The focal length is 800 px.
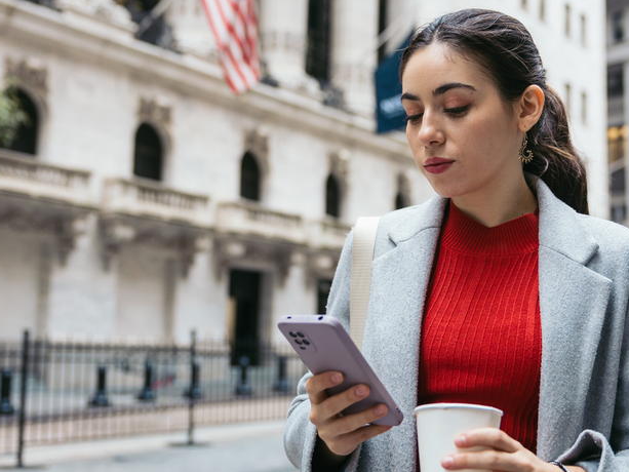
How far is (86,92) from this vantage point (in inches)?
926

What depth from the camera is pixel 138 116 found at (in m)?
24.8

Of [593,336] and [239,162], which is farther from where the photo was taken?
[239,162]

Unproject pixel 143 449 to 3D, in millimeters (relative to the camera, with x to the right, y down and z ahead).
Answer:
(-2509, 3149, 12129)

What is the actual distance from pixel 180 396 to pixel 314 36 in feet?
66.4

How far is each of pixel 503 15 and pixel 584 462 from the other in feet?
3.44

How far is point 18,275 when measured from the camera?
2203cm

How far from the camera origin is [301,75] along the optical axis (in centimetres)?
2984

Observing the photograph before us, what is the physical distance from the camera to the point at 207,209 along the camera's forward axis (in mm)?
25851

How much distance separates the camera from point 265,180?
2886 cm

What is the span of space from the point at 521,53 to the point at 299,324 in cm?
88

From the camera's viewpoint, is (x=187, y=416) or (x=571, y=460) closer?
(x=571, y=460)

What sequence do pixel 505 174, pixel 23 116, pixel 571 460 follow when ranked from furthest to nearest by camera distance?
1. pixel 23 116
2. pixel 505 174
3. pixel 571 460

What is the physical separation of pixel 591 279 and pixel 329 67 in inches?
1262

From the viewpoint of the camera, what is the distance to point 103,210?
23132 mm

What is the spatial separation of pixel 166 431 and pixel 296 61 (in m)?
18.6

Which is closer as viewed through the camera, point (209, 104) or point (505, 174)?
point (505, 174)

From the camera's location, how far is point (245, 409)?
17.0 meters

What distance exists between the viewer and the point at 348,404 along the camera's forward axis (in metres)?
1.60

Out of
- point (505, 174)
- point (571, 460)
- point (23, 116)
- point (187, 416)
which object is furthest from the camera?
point (23, 116)

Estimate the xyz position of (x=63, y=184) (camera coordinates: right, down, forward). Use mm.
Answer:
(-6632, -1385, 21722)

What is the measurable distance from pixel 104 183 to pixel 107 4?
539 centimetres

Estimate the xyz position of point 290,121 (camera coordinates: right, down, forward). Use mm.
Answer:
(-856, -4215, 29400)
